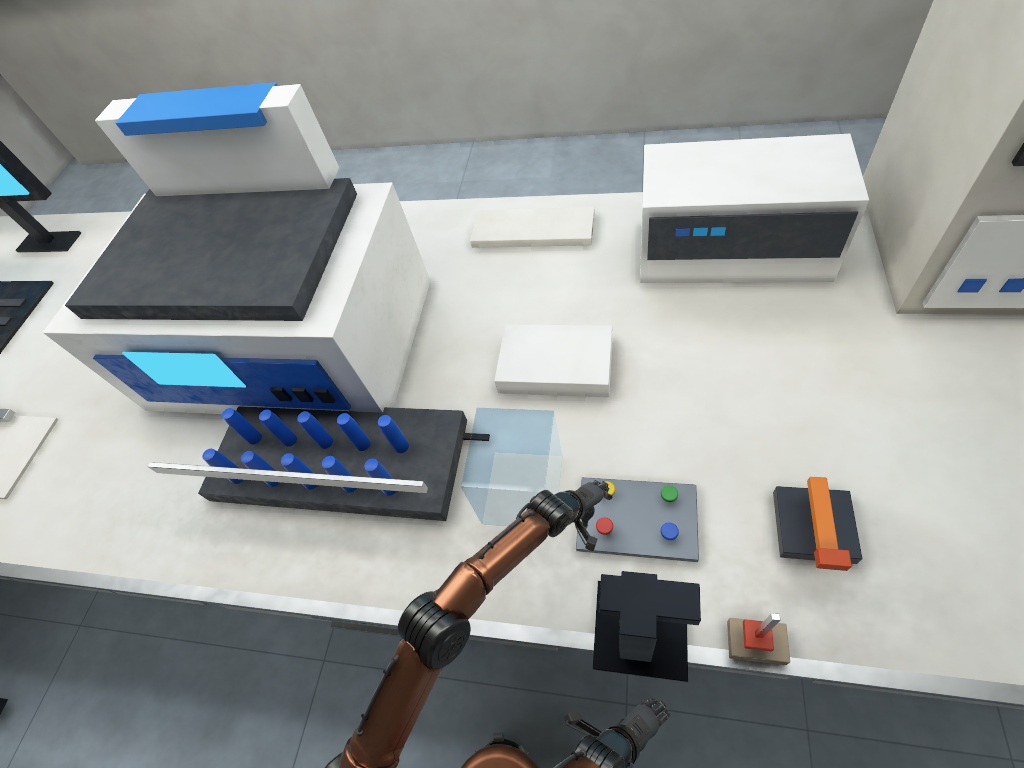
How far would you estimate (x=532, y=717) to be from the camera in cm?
211.0

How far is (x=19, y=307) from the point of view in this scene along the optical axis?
239.7cm

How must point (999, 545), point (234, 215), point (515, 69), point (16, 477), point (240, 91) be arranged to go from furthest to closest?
point (515, 69), point (16, 477), point (234, 215), point (240, 91), point (999, 545)

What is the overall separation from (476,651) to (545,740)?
15.63 inches

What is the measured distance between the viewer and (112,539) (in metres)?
1.726

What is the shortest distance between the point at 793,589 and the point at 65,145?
19.704 ft

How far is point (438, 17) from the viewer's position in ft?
11.461

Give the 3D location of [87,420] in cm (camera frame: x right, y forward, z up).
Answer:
(-147.3, 200.7, -12.7)

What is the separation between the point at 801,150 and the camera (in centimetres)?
171.9

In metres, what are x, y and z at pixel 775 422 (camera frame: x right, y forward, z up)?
(0.727, 1.596, -0.106)

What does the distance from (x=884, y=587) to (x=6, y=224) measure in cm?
382.3

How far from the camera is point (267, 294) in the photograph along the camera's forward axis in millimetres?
1486

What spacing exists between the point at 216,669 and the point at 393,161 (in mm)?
3347

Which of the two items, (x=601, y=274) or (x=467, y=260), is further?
(x=467, y=260)

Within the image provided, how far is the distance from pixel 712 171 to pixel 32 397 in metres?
2.479

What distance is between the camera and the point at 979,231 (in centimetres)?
142.8

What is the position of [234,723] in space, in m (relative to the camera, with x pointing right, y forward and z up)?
(-1.084, 2.260, -1.326)

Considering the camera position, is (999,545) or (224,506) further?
(224,506)

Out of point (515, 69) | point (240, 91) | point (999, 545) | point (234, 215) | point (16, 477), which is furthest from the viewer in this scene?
point (515, 69)

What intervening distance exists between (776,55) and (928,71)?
2.164m

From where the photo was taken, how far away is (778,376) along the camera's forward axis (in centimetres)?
167.4

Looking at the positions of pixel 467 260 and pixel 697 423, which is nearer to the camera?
pixel 697 423

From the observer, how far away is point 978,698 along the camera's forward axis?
1188mm
